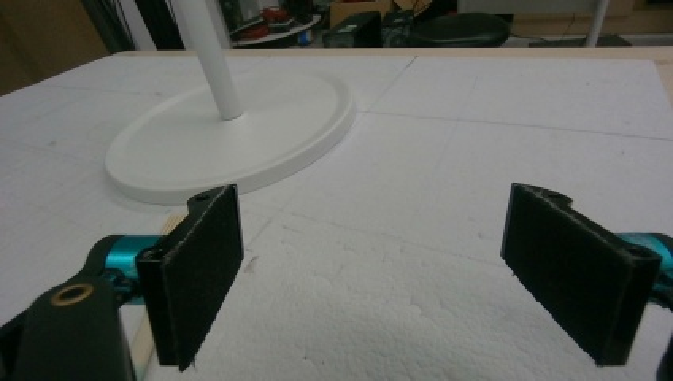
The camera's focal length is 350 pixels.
From the camera's point of view, how much farther is point <562, 127> than point <154, 299>? Answer in cm. Leave out the unit.
=> 15.8
Can you tell how far point <575, 102> is from the camera? Answer in cm. Leave out the unit.
=> 24.3
Say the depth of point <480, 365>. Answer in cm. Leave out the unit.
=> 11.8
What's the as-the-crow-flies distance from point <154, 299> to point <483, 213>? Answer in cm. Leave out the unit.
=> 15.4
